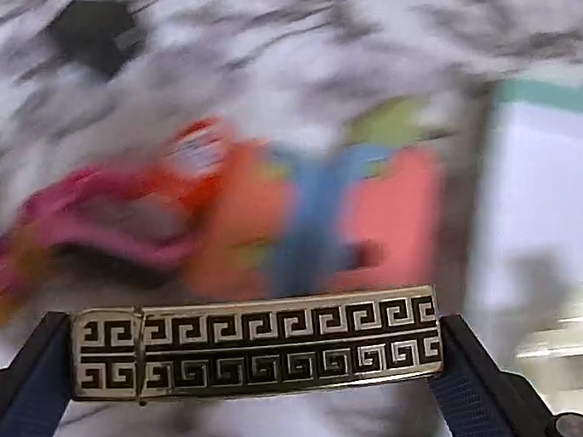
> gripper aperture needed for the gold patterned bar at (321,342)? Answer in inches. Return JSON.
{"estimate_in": 0.8}
